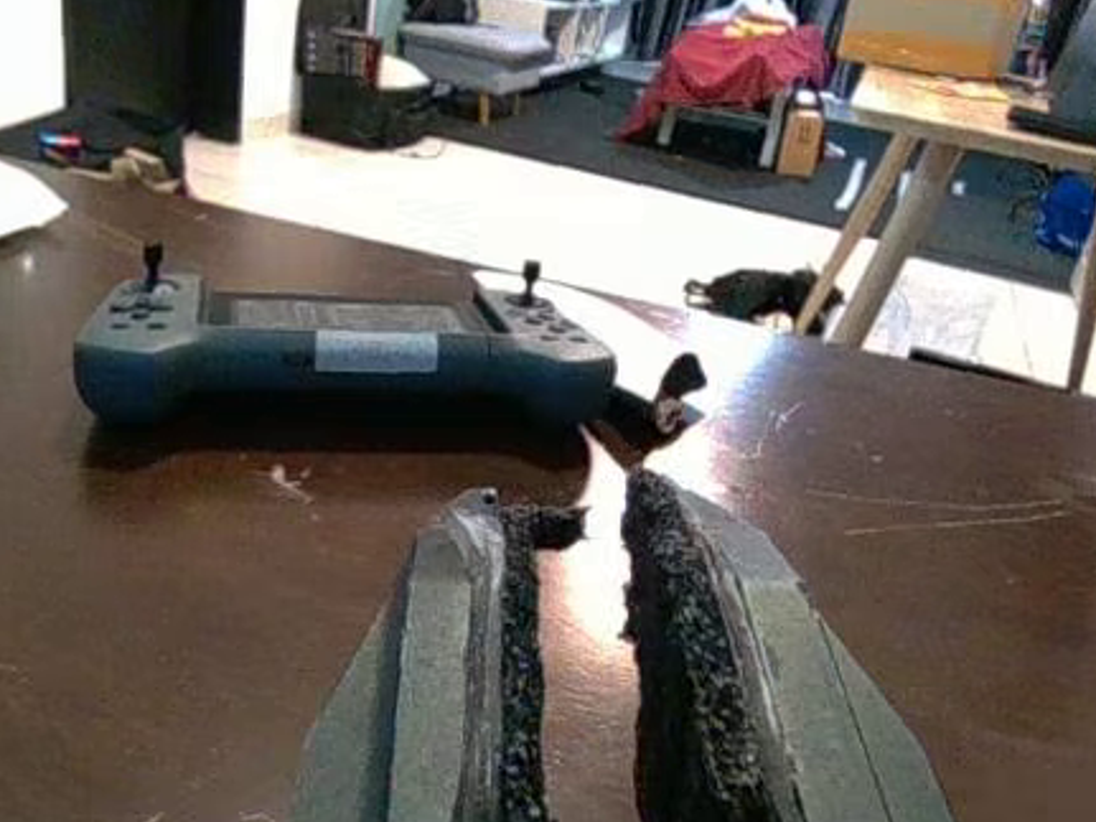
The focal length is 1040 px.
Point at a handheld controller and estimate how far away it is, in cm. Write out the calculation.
Location: (164, 344)
Edges: (80, 334), (588, 334)
Size in the image = 588 - 80 = 508 px
Real size: about 19.7 cm
Distance = focal length * real size / size in the image = 1040 * 19.7 / 508 = 40.3 cm
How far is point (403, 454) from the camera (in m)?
0.40
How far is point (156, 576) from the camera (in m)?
0.32
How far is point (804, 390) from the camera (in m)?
0.50
